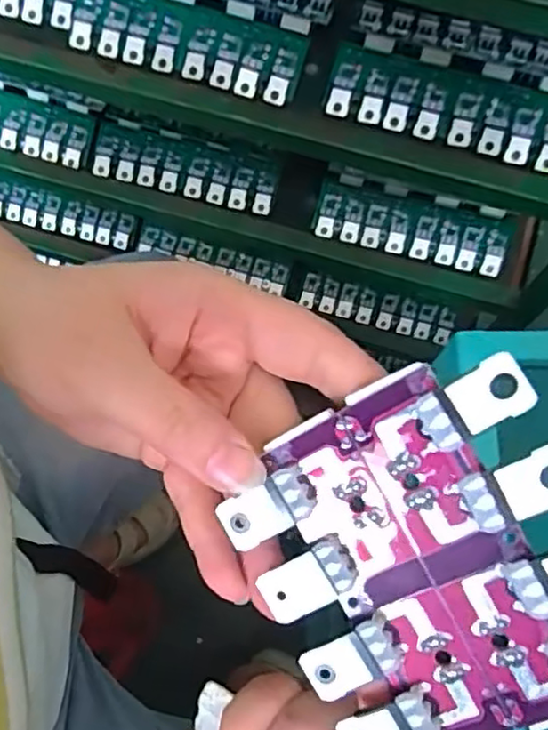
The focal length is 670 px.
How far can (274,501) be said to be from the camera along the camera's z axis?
0.633 feet

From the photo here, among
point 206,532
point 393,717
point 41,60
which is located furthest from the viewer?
point 41,60

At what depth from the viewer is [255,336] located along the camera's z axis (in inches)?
8.23

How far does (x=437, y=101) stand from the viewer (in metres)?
0.56

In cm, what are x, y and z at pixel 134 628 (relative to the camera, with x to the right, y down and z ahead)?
(-19.9, 38.0, 89.5)

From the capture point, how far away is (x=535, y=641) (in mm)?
182

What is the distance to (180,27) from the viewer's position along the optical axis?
56.2 centimetres

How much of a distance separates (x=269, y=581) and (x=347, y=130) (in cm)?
44.1

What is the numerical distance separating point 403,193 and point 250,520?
1.821ft

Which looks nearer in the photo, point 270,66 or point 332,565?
point 332,565

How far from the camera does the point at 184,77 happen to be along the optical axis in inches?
22.03

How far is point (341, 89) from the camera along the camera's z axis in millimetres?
559

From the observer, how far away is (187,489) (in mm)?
218

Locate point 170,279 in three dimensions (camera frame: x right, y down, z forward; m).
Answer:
(-0.033, -0.024, 0.212)

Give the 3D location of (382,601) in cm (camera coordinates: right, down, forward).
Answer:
(3.2, 7.0, 19.2)

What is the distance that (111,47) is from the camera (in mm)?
561

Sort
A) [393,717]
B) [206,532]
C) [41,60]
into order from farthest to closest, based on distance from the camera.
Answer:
1. [41,60]
2. [206,532]
3. [393,717]

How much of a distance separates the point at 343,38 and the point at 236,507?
47.3 cm

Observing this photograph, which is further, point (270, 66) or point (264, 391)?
point (270, 66)

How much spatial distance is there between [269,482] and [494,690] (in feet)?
0.29

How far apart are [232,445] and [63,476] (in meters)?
0.39

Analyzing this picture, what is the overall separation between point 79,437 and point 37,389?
0.03 m
